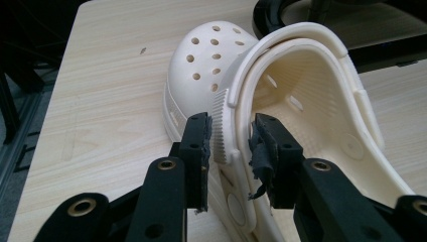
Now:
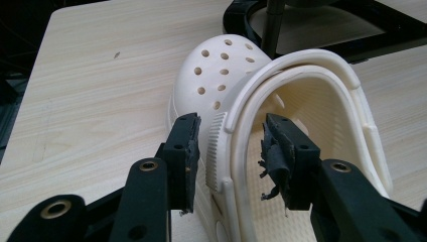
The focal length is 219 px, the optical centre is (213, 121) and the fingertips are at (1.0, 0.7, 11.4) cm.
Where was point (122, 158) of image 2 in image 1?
[148, 160]
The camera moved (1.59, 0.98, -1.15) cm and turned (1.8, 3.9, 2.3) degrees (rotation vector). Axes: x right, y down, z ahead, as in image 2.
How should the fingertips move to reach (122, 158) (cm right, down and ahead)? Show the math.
Same point in image 1: (148, 160)
Lens distortion: small
With the camera's turn undone = (148, 160) rotated by (-1.8, -3.9, -2.3) degrees = (133, 171)
Disparity in y = 171 - 158 = 13 px
Pixels from centre = 171 - 121 = 50 px
Depth = (focal length * move down - pixels from centre * move ahead) / disparity = (219 * 0.98 - 50 * (-1.15)) / 13 = (214.62 - (-57.5)) / 13 = 272.12 / 13 = 20.9 cm
Right of the camera = (x - centre x) * depth / focal length = (122 - 213) * 20.9 / 219 = -8.7 cm
Down from the camera = (y - centre y) * depth / focal length = (158 - 121) * 20.9 / 219 = 3.5 cm
Offset = (right, down, depth) - fingertips = (-8.7, 3.5, 20.9) - (1.0, 0.7, 11.4) = (-9.7, 2.8, 9.5) cm
Between the fingers? no
